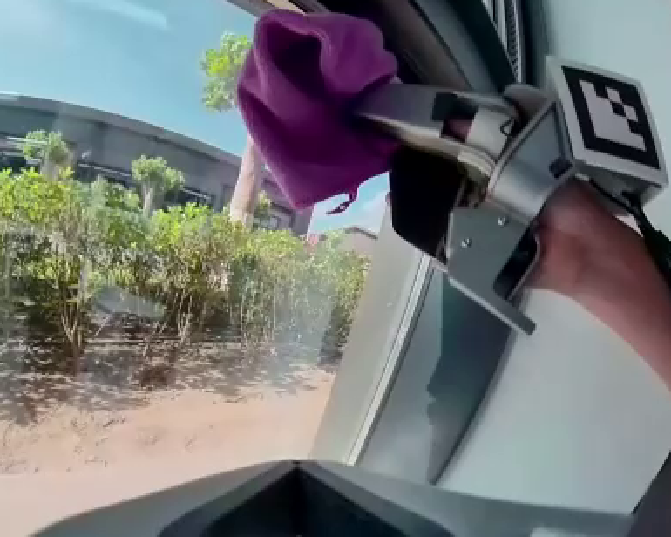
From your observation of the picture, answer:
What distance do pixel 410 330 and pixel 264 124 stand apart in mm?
289

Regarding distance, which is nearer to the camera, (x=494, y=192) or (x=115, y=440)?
(x=494, y=192)

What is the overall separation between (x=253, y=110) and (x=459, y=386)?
1.122ft

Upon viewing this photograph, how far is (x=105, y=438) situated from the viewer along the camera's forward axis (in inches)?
17.10

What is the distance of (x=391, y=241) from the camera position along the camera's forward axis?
453 millimetres

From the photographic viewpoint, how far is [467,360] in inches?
11.76

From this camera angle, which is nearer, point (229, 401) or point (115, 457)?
point (115, 457)

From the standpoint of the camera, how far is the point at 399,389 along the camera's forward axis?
1.080 feet

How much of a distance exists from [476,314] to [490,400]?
0.109 m

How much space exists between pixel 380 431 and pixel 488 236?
1.019ft

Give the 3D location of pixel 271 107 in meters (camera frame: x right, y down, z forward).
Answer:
(-0.035, -0.099, 0.152)

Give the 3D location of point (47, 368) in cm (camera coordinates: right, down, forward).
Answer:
(-104.4, 30.6, 57.5)

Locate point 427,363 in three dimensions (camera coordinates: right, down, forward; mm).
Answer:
(120, 116, 316)

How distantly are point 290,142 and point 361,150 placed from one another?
47 millimetres

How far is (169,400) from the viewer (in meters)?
0.718

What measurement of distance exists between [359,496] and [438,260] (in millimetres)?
171

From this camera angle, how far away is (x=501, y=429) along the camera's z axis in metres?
0.265

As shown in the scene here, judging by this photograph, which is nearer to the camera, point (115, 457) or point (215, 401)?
point (115, 457)

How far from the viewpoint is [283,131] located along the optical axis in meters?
0.159

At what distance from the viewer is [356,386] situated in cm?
41.9

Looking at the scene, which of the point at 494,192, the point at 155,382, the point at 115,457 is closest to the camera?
the point at 494,192

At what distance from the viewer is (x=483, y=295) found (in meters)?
0.140

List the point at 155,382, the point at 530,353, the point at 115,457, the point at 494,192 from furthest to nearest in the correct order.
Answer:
the point at 155,382 → the point at 115,457 → the point at 530,353 → the point at 494,192
